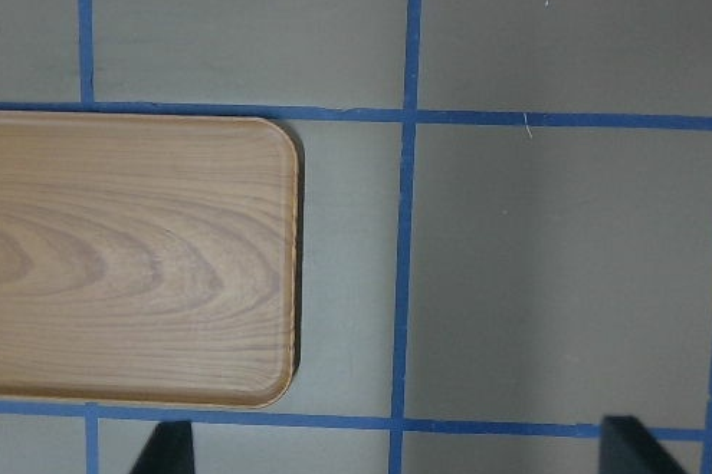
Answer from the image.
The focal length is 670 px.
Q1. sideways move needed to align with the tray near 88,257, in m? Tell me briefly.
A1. 0.21 metres left, roughly.

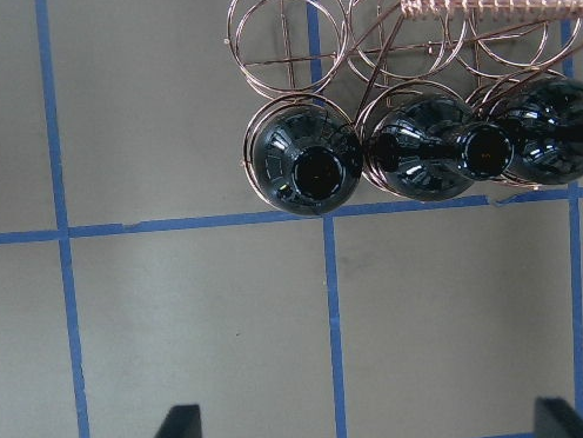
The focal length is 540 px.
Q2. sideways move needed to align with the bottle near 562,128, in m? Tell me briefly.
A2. 0.13 metres right, roughly.

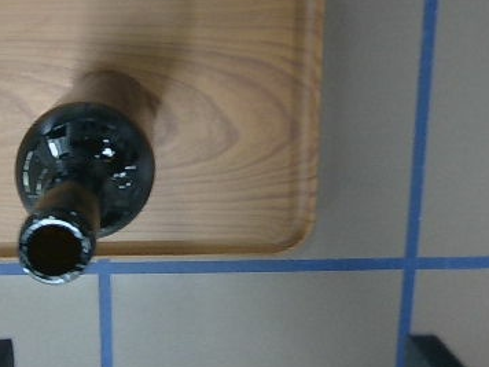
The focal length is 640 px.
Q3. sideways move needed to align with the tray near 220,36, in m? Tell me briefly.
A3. 0.04 metres right, roughly.

